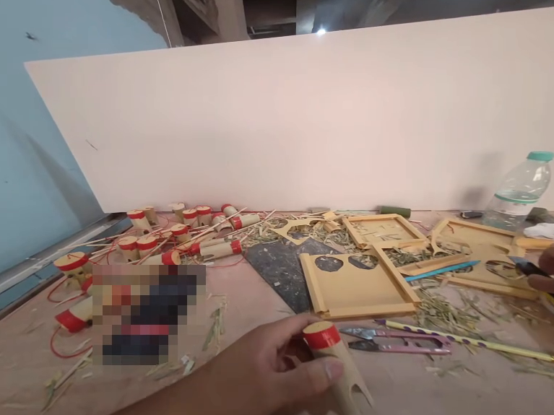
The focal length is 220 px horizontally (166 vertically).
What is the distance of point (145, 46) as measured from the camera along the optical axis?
1.181 m

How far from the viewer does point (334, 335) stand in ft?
0.711

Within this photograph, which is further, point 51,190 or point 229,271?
point 51,190

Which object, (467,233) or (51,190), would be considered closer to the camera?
(467,233)

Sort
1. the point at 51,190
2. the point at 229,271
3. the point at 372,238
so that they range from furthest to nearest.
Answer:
the point at 51,190 > the point at 372,238 > the point at 229,271

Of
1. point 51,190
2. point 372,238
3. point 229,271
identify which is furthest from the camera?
point 51,190

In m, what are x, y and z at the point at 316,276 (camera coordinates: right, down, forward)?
(0.064, 0.148, 0.371)

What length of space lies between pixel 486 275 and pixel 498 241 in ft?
0.447

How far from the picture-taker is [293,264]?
41.0 centimetres

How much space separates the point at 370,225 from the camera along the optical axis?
0.522 m

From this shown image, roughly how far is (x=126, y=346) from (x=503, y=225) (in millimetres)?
739

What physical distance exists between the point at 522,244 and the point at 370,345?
40.1 cm

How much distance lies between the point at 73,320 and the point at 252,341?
0.913ft

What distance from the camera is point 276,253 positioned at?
0.445 meters

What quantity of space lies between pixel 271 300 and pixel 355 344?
0.126 meters

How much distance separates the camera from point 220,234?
51.8 cm

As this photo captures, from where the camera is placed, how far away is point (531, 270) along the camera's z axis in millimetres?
322

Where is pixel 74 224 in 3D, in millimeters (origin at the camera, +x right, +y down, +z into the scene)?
(-695, 77, 782)

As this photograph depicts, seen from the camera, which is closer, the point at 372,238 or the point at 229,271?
the point at 229,271

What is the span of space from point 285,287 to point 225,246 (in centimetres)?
15.7

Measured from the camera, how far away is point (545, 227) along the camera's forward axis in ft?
1.485

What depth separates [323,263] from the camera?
0.410m

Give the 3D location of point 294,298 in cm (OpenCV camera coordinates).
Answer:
(2.7, 17.7, 34.3)
